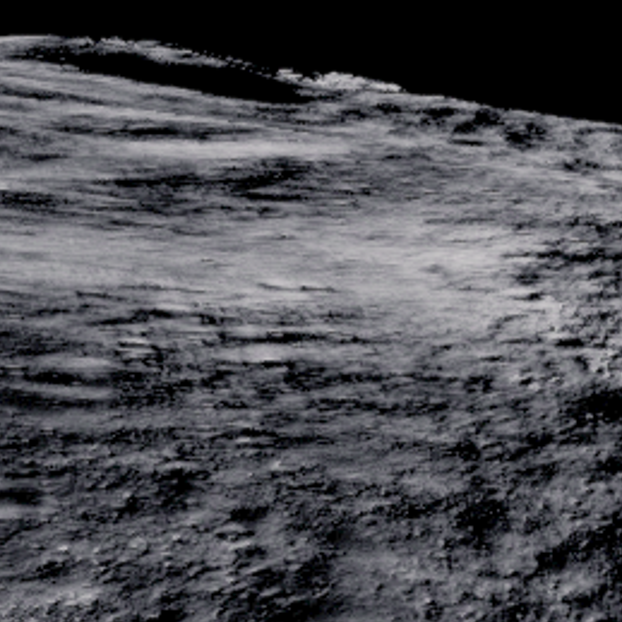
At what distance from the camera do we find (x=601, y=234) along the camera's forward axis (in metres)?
40.5

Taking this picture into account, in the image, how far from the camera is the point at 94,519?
1025 cm

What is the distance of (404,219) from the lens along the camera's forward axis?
38.6 m

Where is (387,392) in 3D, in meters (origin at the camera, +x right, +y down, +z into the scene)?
(1.60, 1.50, 15.88)

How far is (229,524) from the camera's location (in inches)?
419

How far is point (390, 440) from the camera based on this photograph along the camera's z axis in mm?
13772

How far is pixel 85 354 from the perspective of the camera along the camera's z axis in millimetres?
15076

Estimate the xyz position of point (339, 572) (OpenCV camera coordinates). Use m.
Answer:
(0.43, 2.97, 10.06)

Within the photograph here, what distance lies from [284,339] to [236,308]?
7.56ft

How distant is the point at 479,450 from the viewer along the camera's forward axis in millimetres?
14050

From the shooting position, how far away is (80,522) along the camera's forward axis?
1015cm

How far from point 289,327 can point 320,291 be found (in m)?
4.05

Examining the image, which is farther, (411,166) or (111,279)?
(411,166)

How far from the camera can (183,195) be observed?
36331mm

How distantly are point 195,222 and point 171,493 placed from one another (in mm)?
20848

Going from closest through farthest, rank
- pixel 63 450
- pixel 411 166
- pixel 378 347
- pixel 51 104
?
pixel 63 450
pixel 378 347
pixel 411 166
pixel 51 104

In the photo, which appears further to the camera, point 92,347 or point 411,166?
point 411,166

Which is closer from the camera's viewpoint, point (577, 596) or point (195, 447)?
point (577, 596)

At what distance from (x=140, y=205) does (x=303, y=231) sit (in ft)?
22.2

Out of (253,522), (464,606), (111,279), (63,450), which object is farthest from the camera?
(111,279)

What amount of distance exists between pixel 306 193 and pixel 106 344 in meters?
26.6

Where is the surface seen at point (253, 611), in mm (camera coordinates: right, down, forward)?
(-514, 3015, 9139)

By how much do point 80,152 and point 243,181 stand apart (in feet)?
29.8
